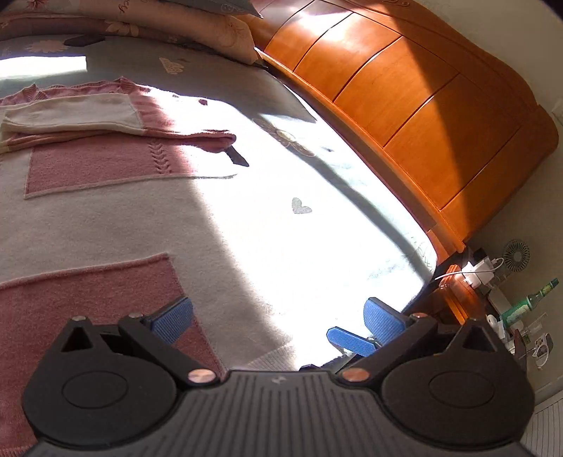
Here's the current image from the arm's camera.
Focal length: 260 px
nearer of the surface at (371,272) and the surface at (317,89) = The surface at (371,272).
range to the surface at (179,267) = 0.234 meters.
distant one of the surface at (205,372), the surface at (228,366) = The surface at (228,366).
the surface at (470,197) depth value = 0.579 meters.
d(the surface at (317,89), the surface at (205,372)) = 1.016 meters.
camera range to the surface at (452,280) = 0.527 meters.
